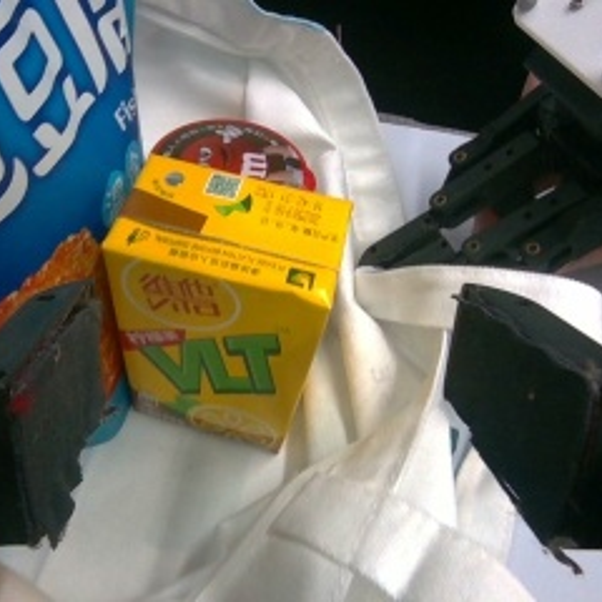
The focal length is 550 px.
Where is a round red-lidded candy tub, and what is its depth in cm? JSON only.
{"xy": [234, 139], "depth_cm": 22.2}
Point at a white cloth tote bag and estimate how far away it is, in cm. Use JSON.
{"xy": [347, 500], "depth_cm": 14.7}
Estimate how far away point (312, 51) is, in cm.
25.3
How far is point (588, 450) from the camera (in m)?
0.070
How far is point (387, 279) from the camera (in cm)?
22.0
